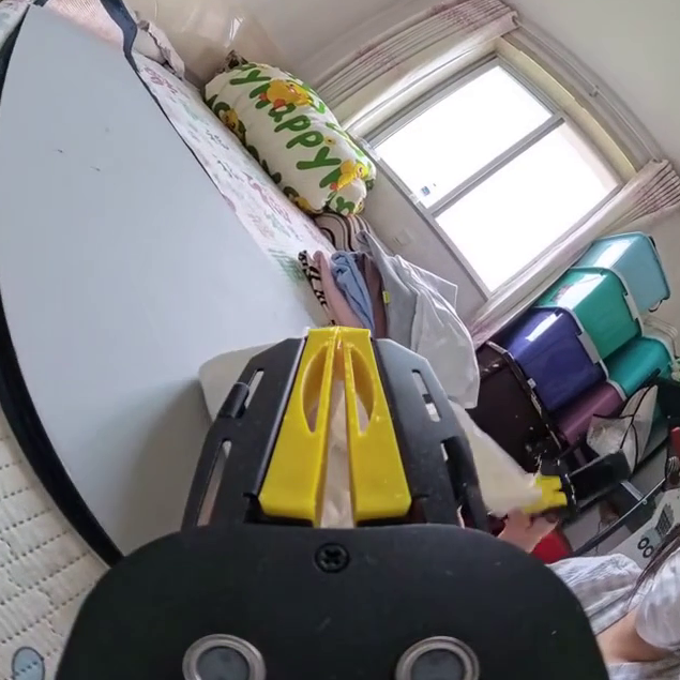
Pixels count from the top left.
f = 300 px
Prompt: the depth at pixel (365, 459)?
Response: I'd say 0.073 m.

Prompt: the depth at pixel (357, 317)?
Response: I'd say 0.698 m.

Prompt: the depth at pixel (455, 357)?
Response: I'd say 0.714 m.

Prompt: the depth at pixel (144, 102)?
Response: I'd say 0.512 m.

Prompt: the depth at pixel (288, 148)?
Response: I'd say 1.307 m.

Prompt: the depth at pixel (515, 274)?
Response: I'd say 1.835 m.

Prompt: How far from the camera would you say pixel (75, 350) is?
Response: It's about 0.151 m away.

